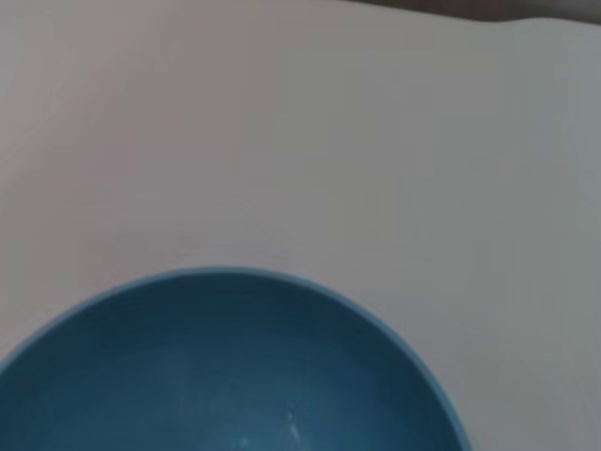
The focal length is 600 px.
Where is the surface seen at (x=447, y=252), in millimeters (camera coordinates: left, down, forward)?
(-75, 14, 306)

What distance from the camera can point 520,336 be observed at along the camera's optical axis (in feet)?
0.895

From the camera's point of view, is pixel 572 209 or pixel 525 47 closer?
pixel 572 209

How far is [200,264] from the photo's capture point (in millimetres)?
299

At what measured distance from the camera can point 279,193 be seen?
335mm

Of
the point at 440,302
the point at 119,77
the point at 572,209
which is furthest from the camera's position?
the point at 119,77

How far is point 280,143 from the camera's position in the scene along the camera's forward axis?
14.42 inches

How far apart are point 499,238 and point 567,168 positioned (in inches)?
3.06

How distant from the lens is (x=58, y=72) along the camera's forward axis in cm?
41.7

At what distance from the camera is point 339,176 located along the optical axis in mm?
346

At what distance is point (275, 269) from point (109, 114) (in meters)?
0.165

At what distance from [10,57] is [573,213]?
0.382 metres

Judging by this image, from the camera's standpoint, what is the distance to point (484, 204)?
1.086 feet

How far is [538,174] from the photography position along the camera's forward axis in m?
0.350

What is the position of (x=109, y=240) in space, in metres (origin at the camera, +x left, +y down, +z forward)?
(0.096, 0.008, 0.309)

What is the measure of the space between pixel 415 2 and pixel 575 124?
0.197 m

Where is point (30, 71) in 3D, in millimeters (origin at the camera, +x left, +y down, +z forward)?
(183, -104, 416)

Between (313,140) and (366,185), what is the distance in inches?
1.96

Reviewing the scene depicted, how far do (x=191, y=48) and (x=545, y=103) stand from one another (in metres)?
0.249

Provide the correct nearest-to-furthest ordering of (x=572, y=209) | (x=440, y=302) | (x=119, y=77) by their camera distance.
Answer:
(x=440, y=302)
(x=572, y=209)
(x=119, y=77)

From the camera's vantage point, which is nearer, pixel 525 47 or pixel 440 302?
pixel 440 302

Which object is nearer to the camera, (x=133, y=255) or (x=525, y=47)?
(x=133, y=255)

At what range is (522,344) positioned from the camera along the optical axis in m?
0.269
